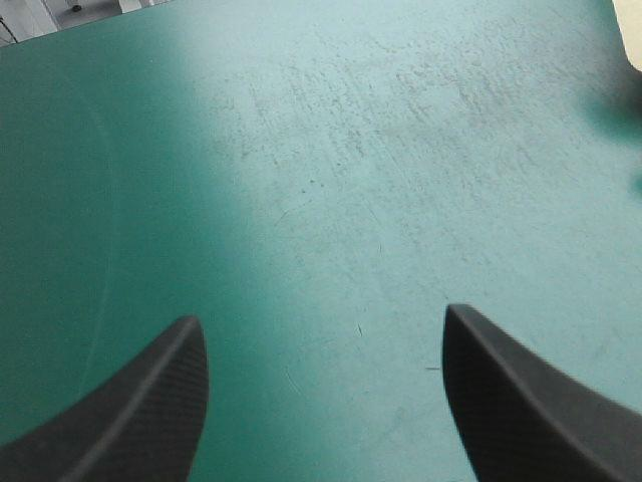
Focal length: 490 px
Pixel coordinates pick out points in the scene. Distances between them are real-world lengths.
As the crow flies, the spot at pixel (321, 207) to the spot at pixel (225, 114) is 17.0 cm.
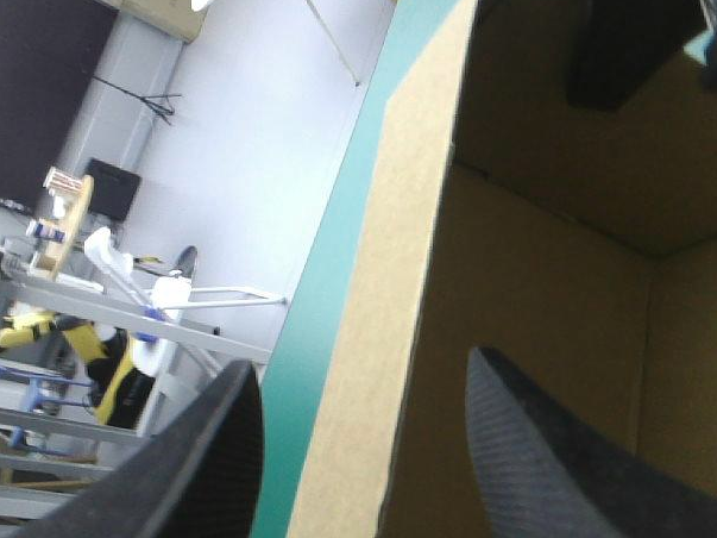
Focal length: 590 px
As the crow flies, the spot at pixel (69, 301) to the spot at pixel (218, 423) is 183.0 cm.
